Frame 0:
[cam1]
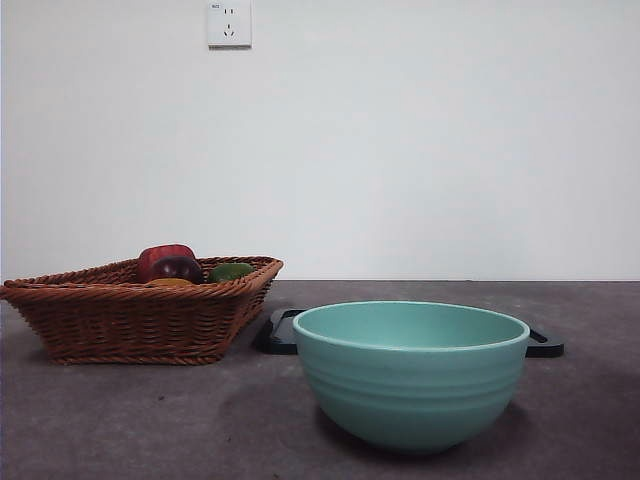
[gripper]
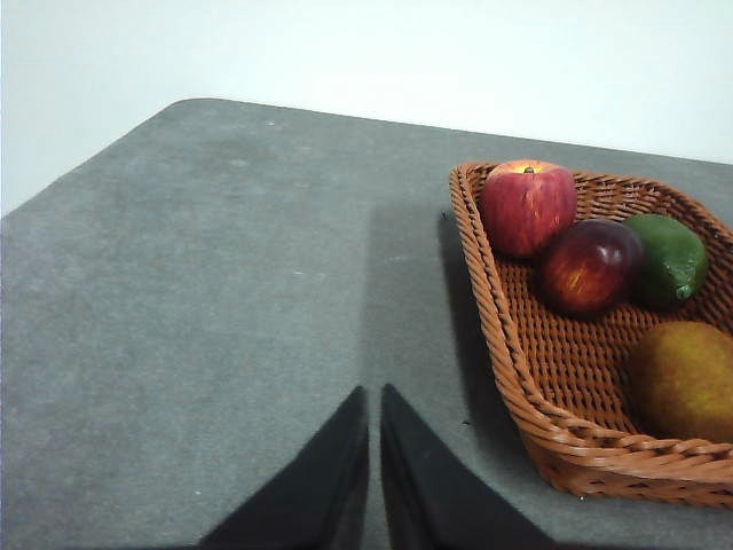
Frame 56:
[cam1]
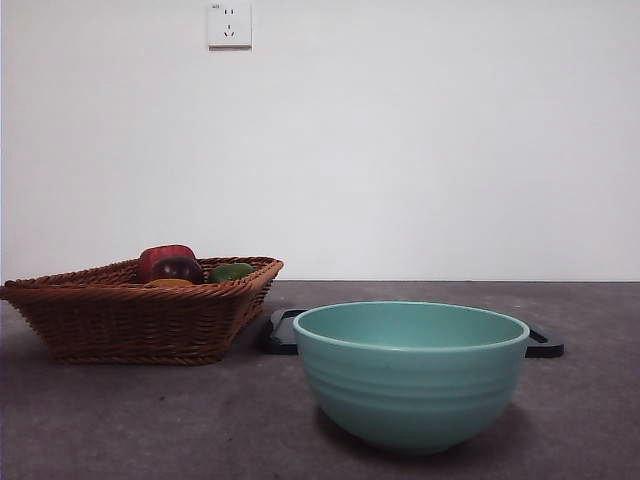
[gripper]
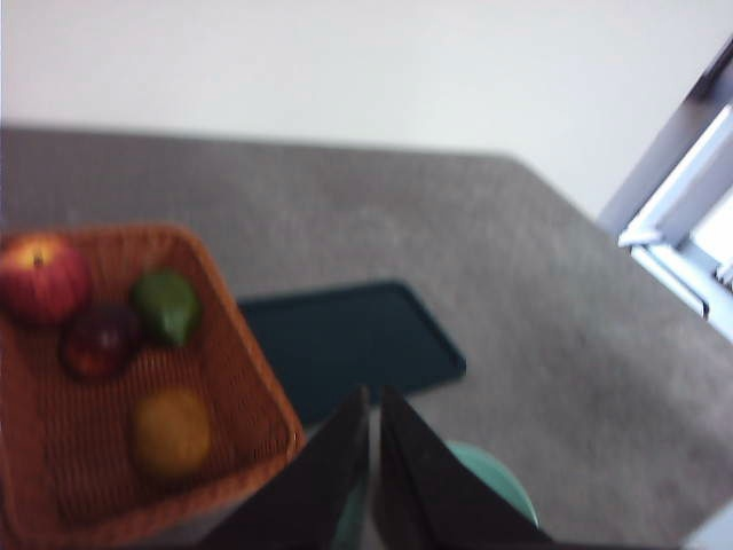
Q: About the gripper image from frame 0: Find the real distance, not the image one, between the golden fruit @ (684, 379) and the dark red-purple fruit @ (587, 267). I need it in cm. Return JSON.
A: {"answer_cm": 9.5}
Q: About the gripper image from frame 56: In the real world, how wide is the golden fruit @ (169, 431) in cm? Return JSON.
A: {"answer_cm": 5.3}
